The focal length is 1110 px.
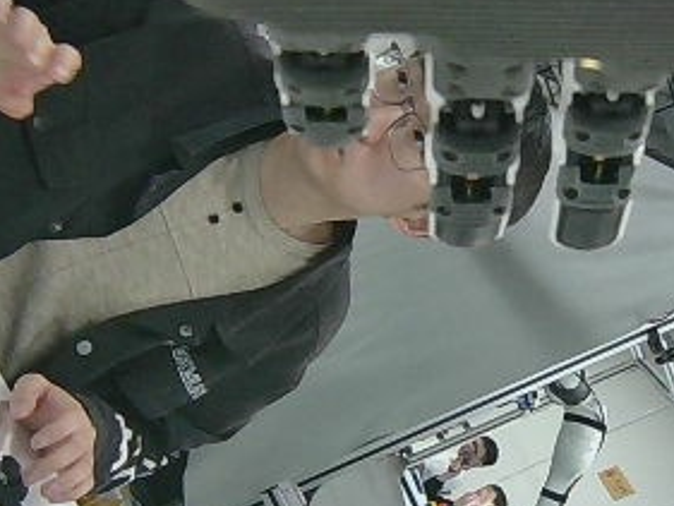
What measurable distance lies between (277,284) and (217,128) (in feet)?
0.559

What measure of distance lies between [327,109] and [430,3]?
0.400 feet

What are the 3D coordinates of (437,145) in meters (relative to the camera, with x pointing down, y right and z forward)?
(-0.020, 0.019, 0.206)

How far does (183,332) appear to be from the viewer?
1128 millimetres

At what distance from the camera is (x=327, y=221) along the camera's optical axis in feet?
3.696

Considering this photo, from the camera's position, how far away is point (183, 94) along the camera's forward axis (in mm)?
1078

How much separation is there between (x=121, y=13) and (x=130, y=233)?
0.675 ft

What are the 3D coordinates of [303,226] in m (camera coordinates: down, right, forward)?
(-0.026, -0.032, 1.114)

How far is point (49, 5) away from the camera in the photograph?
1097mm

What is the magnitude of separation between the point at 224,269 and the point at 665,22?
1039mm

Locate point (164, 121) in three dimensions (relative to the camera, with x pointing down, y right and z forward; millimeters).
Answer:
(-122, -158, 1078)

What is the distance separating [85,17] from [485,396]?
4.444 ft

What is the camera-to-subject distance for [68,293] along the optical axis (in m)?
1.117

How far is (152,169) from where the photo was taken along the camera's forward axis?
1.089 meters

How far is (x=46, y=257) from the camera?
1.113 m

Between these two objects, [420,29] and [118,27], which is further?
[118,27]

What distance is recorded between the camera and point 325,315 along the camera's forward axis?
1206mm

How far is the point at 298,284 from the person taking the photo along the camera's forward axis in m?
1.146

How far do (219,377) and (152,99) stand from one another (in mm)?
286
